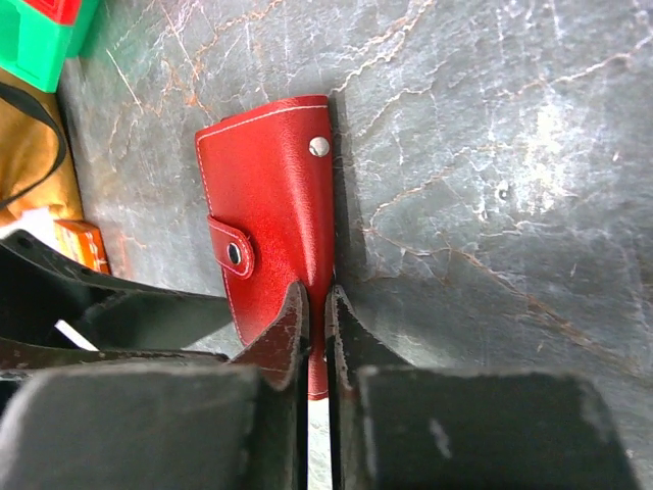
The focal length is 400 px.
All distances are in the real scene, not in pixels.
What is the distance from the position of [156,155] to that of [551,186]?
24.1 cm

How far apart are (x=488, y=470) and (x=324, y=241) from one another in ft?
0.360

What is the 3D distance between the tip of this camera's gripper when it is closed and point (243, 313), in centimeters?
5.2

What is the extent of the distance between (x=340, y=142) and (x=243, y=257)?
6.2 cm

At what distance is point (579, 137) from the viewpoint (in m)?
0.082

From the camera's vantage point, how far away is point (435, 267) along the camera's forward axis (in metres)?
0.118

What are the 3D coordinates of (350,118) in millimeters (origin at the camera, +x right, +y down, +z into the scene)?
(8, -41, 128)

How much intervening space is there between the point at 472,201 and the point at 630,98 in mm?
38

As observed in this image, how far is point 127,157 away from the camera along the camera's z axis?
0.311 meters

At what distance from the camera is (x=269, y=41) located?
14.8 centimetres

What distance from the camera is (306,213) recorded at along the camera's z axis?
13.4 cm

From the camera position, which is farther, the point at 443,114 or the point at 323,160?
the point at 323,160

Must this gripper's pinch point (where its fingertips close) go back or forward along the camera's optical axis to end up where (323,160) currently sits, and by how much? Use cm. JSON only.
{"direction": "back", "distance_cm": 1.8}

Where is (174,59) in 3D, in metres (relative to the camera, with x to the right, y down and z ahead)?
(-0.079, -0.098, 0.208)

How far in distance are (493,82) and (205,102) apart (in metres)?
0.146

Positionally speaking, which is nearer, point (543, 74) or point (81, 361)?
point (543, 74)

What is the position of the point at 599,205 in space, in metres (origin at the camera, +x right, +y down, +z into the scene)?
(0.057, -0.009, 0.083)

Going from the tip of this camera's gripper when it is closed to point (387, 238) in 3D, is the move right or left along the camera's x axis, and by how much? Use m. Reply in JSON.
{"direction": "right", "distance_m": 0.022}

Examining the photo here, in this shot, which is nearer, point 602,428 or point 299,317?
point 602,428

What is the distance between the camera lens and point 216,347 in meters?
0.267

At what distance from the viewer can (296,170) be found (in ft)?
0.429

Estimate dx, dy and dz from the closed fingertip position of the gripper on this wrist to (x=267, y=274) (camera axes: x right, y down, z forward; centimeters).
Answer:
(-2.0, -0.7, 0.9)

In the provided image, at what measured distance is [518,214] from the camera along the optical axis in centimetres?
9.6

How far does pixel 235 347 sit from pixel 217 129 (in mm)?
137

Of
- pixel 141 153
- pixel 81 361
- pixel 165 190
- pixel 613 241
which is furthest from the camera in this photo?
pixel 141 153

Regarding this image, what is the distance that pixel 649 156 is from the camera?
0.074 meters

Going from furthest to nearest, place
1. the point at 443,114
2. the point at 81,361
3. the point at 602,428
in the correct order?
the point at 81,361, the point at 443,114, the point at 602,428
